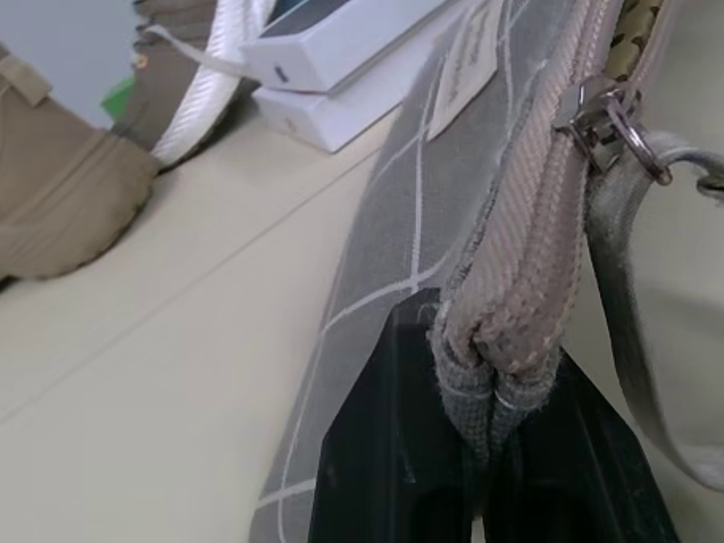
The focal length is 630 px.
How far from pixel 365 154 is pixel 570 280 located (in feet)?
0.80

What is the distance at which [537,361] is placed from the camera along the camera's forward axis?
0.06 m

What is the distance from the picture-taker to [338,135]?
313 mm

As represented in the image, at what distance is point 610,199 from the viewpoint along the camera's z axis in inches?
2.60

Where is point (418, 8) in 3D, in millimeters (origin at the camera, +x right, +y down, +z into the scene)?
(28, -129, 303)

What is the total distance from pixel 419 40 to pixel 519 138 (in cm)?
26.0

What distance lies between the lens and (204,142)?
423 mm

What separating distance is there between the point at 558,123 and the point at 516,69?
6.8 cm

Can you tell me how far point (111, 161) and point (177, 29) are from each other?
93mm

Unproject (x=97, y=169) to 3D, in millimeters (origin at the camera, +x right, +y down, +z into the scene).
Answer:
(-154, -60, 373)

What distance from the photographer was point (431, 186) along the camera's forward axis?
138 millimetres

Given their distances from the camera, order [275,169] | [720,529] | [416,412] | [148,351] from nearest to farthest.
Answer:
1. [416,412]
2. [720,529]
3. [148,351]
4. [275,169]

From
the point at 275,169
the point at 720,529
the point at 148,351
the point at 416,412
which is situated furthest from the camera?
the point at 275,169

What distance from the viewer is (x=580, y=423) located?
62 millimetres

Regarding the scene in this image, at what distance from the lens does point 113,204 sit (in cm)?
37.6

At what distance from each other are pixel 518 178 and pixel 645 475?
0.107 feet

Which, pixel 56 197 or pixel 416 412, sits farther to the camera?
pixel 56 197

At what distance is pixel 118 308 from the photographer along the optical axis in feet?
1.01

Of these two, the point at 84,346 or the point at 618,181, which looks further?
the point at 84,346

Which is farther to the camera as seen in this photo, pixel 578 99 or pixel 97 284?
pixel 97 284

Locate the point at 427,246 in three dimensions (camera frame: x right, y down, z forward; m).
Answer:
(0.013, -0.005, 0.126)

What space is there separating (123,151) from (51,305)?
0.331 feet

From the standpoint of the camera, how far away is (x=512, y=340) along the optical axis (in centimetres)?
6.0
